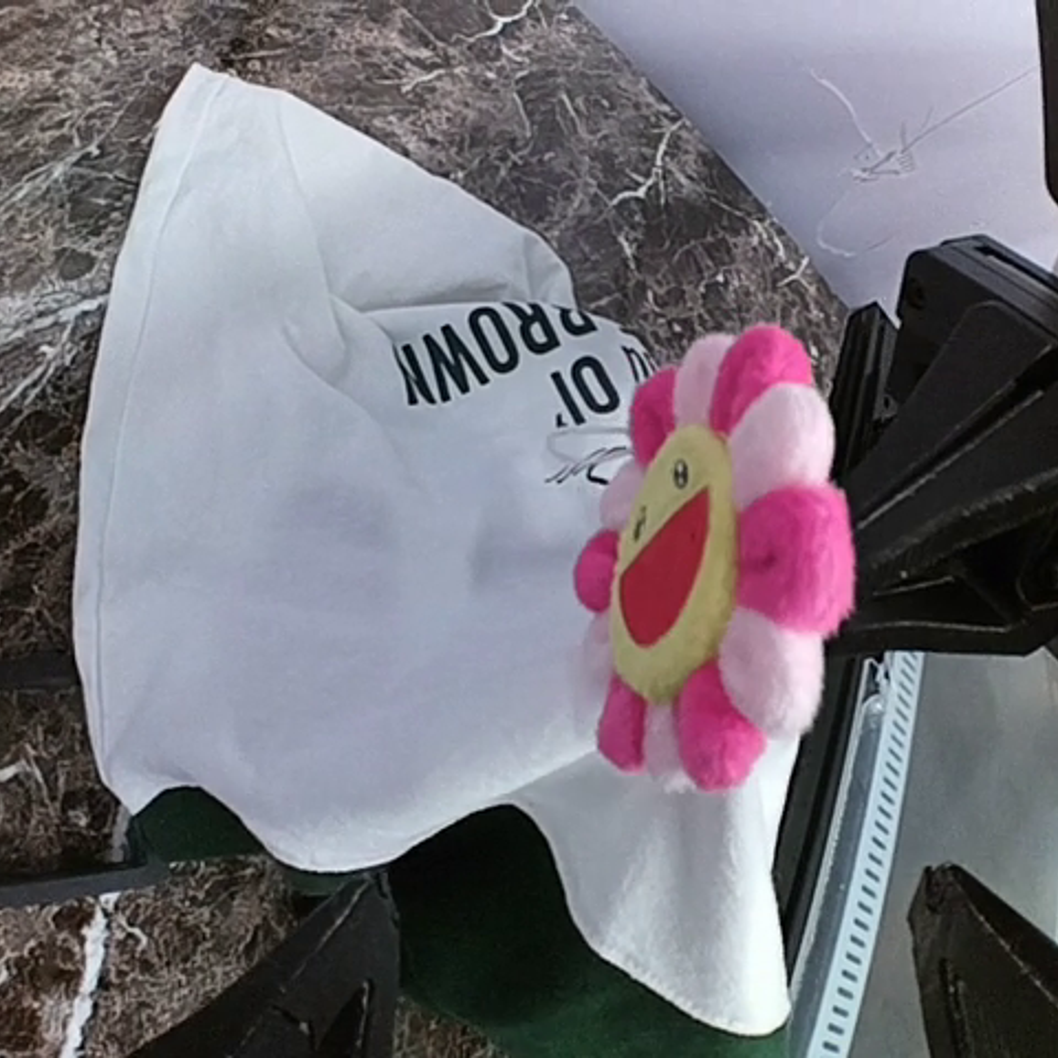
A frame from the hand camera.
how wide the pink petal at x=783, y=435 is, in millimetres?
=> 13
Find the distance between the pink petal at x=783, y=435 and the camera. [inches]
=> 3.4
